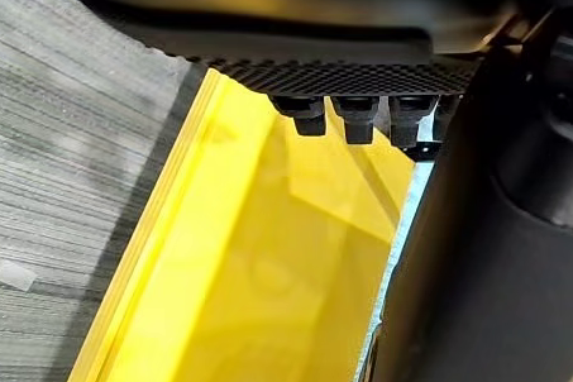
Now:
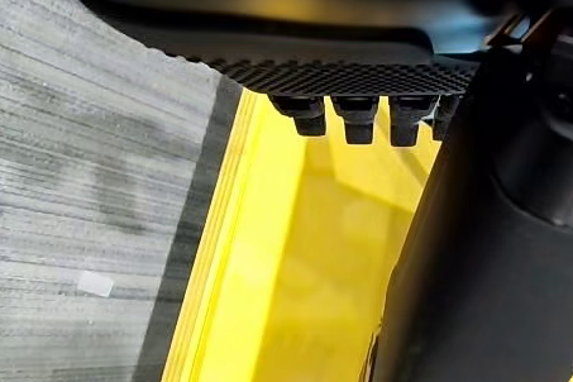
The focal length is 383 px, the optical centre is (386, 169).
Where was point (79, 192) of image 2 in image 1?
[10, 177]
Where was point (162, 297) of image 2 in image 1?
[88, 297]
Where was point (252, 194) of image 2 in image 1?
[195, 199]
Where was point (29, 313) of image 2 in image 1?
out of view
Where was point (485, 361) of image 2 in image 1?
on the gripper
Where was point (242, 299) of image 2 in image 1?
[169, 310]
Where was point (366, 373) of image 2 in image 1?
on the gripper
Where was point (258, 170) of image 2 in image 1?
[205, 174]
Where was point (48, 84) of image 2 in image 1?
out of view
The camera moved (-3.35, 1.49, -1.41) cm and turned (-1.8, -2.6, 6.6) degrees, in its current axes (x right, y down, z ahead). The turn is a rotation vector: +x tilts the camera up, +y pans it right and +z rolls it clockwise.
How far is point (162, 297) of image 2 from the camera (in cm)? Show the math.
Same point in image 1: (88, 297)
Lens distortion: small
With the camera's turn undone = (88, 297) rotated by (1.8, 2.6, -6.6) degrees = (133, 311)
Parallax in x = 133 - 162 = -29 px
Pixels from centre = 133 - 386 = -253 px
Depth = (focal length * move right - pixels from centre * move ahead) / parallax = (383 * (-3.35) - (-253) * (-1.41)) / (-29) = (-1283.05 - 356.73) / (-29) = -1639.78 / (-29) = 56.5 cm
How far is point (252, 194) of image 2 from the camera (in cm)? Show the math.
Same point in image 1: (195, 199)
Lens distortion: small
With the camera's turn undone = (195, 199) rotated by (1.8, 2.6, -6.6) degrees = (221, 207)
Parallax in x = 221 - 252 = -31 px
Pixels from centre = 221 - 386 = -165 px
Depth = (focal length * move right - pixels from centre * move ahead) / parallax = (383 * (-3.35) - (-165) * (-1.41)) / (-31) = (-1283.05 - 232.65) / (-31) = -1515.7 / (-31) = 48.9 cm
